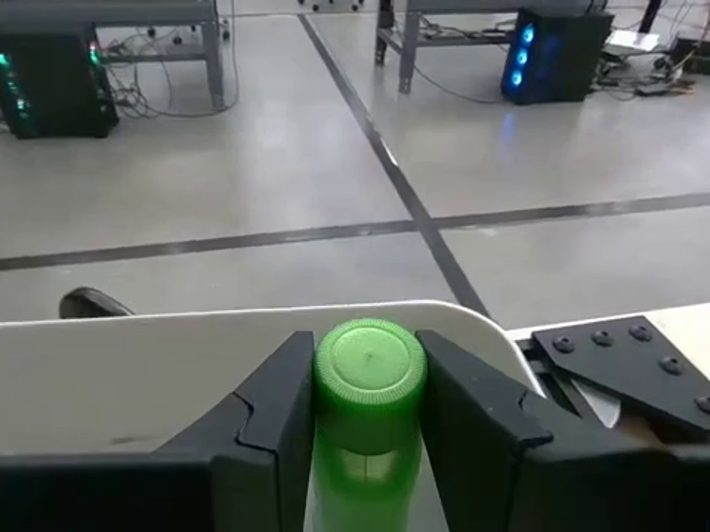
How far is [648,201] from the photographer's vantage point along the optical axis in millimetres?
2190

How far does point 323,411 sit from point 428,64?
376.4 cm

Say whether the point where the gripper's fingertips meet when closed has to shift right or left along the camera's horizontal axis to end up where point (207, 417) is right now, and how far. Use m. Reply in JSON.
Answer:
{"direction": "left", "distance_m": 0.024}

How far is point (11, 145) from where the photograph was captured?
223.9cm

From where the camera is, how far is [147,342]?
0.150 meters

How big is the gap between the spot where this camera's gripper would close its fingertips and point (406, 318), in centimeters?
5.1

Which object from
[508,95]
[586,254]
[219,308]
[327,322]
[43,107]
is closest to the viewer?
[327,322]

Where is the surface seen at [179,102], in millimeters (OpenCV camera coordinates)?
(-1030, -960, 2748)

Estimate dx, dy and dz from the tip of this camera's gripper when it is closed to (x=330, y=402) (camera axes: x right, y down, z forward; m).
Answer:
(-0.008, 0.006, -0.023)

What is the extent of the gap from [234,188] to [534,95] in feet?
6.859

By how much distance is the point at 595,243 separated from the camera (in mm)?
1911

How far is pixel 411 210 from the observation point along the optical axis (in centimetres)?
199.8

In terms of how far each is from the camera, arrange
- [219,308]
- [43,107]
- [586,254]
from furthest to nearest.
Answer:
[43,107], [586,254], [219,308]

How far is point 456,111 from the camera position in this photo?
2.880 meters

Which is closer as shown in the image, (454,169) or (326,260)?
(326,260)

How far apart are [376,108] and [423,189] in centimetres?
94.0

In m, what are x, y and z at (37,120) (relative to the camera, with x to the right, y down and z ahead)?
(-1.572, -0.723, 2.262)

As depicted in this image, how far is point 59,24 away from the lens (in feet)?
6.780

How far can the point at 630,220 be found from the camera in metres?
2.052

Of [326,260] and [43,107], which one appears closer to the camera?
[326,260]

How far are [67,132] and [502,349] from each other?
2728mm

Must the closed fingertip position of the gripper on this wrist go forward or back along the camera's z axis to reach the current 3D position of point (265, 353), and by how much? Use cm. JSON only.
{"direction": "forward", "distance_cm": 4.9}

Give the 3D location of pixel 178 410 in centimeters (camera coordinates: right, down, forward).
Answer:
(-6.1, 5.0, 16.2)

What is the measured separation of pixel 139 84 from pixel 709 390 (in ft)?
10.862

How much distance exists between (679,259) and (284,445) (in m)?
2.180

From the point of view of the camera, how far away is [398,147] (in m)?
2.467

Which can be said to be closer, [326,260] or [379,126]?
[326,260]
